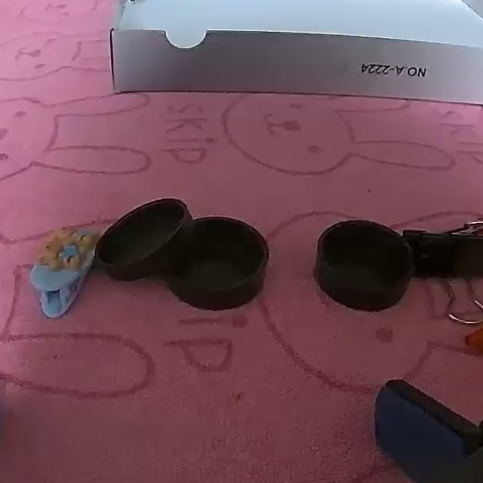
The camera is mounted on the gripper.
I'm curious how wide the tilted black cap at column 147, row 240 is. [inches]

1.4 in.

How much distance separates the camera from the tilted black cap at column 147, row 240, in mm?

193 mm.

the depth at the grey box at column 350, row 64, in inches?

11.1 in.

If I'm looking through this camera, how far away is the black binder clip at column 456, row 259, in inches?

7.4 in.

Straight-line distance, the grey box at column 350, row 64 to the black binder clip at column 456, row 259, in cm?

13.6 cm.

